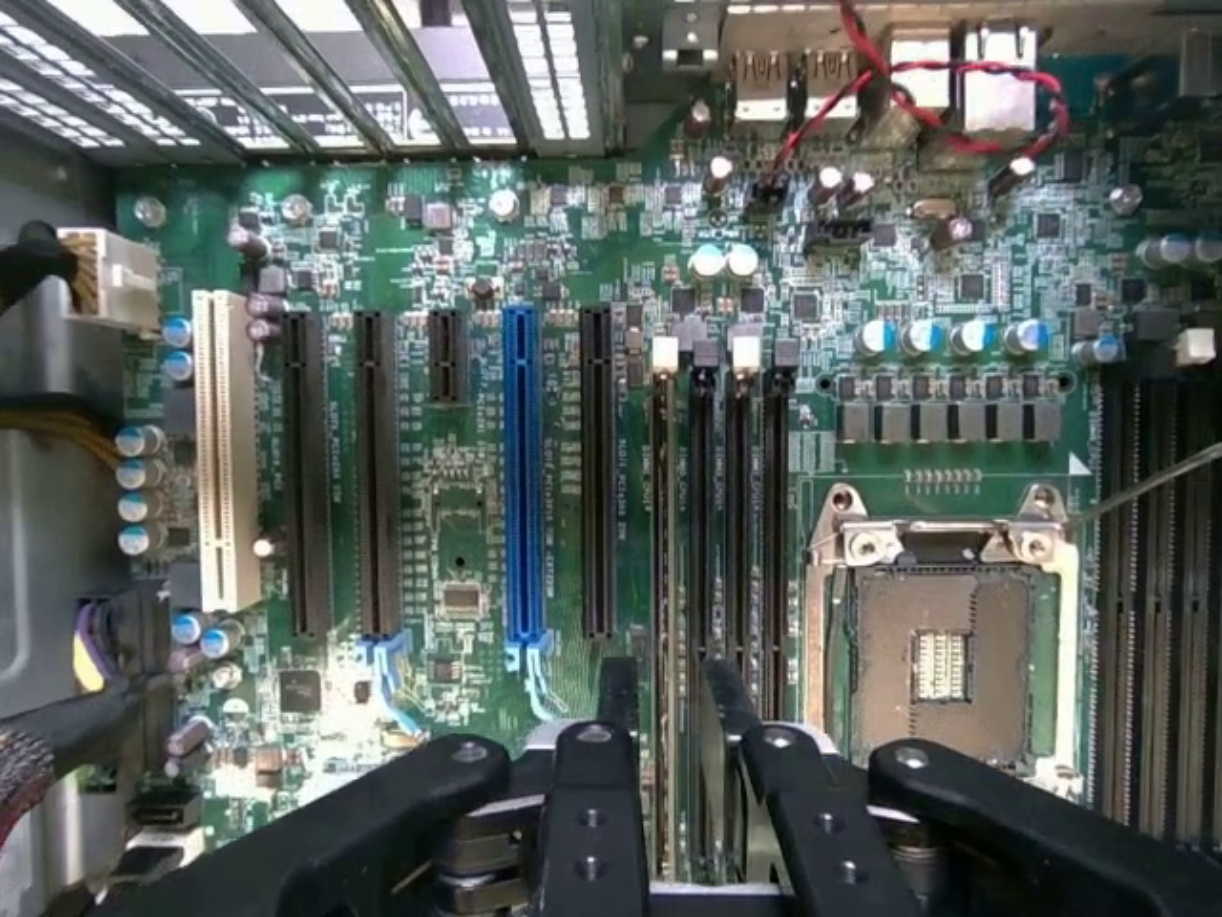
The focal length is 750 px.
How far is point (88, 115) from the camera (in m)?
0.176
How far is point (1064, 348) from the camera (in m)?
0.205
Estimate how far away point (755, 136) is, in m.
0.202
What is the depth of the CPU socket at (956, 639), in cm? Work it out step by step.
Actual size ≈ 7.7 cm
Opposite edges: (804, 639), (1077, 639)
Size in pixels = 1077 - 804 = 273 px
Depth = focal length × actual size / size in pixels = 750 × 7.7 / 273 = 21.2 cm
